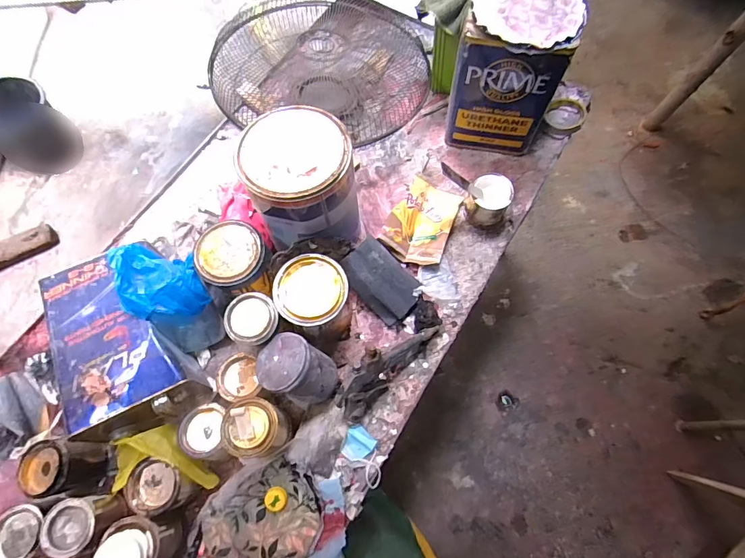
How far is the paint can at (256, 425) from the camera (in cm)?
55.7
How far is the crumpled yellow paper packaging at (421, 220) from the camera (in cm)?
72.8
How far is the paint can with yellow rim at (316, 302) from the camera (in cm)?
63.3
